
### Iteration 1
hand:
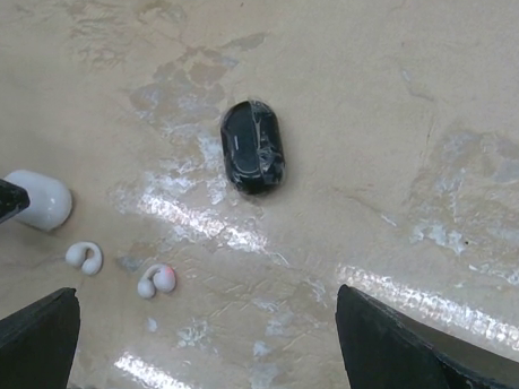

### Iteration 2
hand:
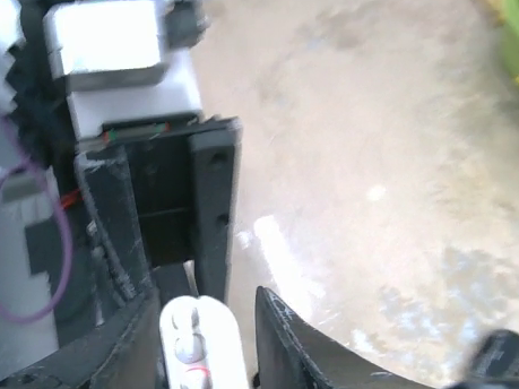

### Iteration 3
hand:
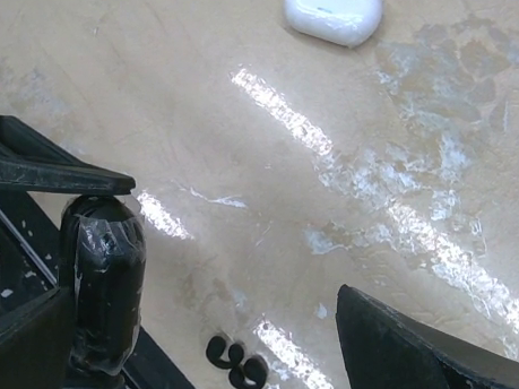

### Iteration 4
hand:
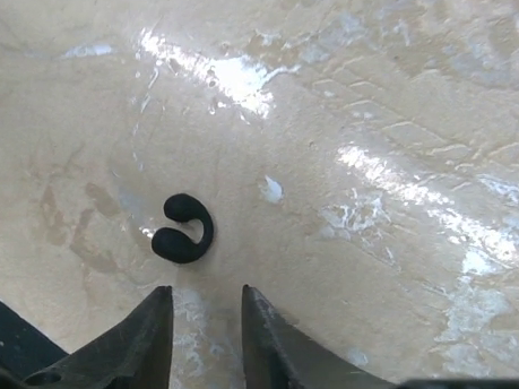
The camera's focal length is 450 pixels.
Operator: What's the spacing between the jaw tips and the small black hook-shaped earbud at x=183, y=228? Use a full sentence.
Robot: Measured at the fingertips, my distance to the small black hook-shaped earbud at x=183, y=228 is 4.2 centimeters.
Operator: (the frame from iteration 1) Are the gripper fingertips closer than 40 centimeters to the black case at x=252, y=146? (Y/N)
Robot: Y
